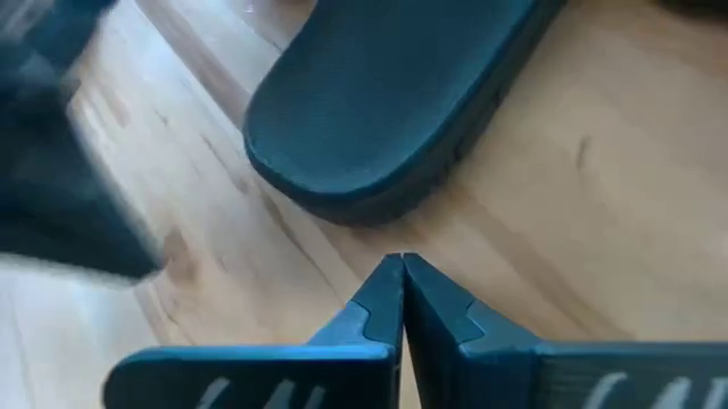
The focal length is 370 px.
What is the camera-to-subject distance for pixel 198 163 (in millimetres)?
194

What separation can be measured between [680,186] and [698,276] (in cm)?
2.8

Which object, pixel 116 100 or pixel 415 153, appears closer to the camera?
pixel 415 153

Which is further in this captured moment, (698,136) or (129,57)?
(129,57)

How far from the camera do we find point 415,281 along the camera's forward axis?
3.33 inches

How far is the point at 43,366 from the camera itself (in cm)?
19.5

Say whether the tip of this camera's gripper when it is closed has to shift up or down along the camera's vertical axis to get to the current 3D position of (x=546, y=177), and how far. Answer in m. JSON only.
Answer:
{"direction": "up", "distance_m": 0.029}

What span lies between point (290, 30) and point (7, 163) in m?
0.14

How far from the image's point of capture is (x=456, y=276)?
0.13 m

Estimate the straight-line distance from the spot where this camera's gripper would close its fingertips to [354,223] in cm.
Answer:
4.3

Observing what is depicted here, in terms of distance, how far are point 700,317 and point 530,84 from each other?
9.2 centimetres

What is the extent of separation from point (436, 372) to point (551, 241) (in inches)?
2.88

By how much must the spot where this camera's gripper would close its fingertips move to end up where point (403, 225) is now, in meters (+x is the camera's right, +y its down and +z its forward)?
(0.002, -0.011, 0.035)

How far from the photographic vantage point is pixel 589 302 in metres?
0.12

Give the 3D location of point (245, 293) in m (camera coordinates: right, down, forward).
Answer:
(-0.055, 0.038, 0.162)

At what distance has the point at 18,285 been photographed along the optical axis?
0.726ft

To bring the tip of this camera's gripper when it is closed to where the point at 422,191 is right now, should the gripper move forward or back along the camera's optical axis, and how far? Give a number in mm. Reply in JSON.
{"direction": "forward", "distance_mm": 31}

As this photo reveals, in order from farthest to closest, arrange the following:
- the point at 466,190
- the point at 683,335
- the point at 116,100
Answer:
1. the point at 116,100
2. the point at 466,190
3. the point at 683,335

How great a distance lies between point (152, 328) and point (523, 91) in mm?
196

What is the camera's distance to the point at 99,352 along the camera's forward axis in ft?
0.60

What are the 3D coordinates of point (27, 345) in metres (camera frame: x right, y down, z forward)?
(-0.191, 0.078, 0.204)

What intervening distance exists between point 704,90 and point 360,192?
0.384 feet

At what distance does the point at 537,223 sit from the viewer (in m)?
0.13

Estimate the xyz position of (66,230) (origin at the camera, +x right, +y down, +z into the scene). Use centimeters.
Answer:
(-10.1, 0.8, 12.1)

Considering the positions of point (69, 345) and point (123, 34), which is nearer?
point (69, 345)

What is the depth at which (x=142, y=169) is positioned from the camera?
0.688ft

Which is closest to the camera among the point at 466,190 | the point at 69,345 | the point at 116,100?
the point at 466,190
